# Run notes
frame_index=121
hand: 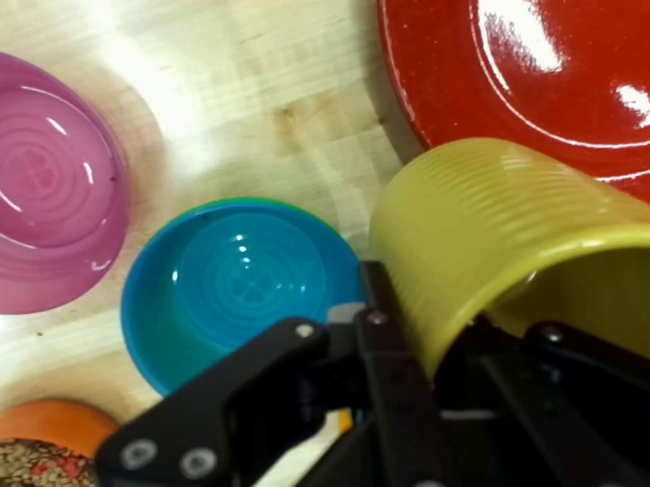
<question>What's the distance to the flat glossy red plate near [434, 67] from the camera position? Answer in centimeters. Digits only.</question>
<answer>24.2</answer>
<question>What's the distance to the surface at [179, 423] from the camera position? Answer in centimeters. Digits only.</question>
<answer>8.7</answer>
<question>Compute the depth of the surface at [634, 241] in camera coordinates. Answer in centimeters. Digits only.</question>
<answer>10.7</answer>
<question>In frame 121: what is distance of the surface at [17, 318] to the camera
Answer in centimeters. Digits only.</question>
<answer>28.2</answer>
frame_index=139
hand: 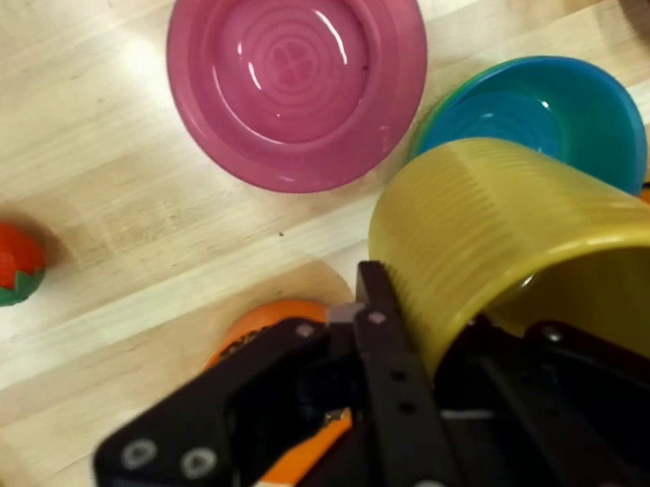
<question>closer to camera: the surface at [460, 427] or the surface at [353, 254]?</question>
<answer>surface at [460, 427]</answer>
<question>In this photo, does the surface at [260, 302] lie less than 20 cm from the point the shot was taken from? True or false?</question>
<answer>false</answer>
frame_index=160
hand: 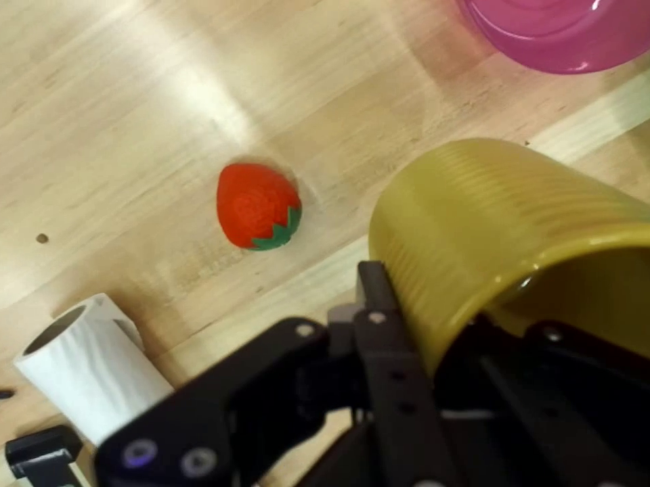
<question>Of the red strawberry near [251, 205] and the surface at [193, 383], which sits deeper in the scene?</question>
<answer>red strawberry near [251, 205]</answer>
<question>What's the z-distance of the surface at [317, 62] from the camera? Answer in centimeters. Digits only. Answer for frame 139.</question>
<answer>26.9</answer>
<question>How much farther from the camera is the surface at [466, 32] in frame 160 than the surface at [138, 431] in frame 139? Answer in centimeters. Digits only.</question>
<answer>18.5</answer>
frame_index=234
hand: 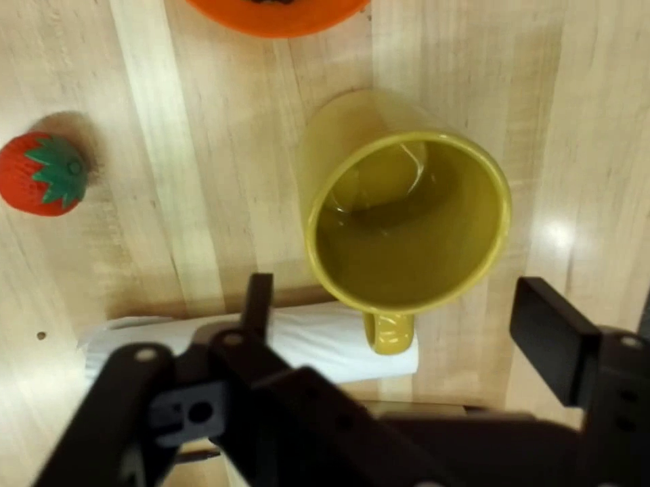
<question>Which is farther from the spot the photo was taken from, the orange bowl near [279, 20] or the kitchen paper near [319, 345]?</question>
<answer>kitchen paper</answer>
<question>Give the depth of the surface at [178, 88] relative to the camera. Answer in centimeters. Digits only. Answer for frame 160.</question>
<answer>26.7</answer>
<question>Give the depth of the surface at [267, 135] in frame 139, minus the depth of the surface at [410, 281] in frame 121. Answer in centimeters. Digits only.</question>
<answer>14.0</answer>
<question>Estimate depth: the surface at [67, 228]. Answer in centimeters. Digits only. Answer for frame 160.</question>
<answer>28.8</answer>
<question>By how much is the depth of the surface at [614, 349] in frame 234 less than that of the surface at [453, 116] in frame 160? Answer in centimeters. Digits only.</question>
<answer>16.8</answer>
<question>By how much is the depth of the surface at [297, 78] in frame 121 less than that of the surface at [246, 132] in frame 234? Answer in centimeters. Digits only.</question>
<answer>3.8</answer>
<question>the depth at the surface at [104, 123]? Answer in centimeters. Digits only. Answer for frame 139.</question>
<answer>27.0</answer>
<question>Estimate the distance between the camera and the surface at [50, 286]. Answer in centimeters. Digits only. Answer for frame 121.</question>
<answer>24.0</answer>
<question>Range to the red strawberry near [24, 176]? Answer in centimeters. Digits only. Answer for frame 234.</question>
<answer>24.5</answer>
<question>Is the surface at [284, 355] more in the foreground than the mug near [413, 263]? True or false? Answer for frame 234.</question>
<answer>false</answer>
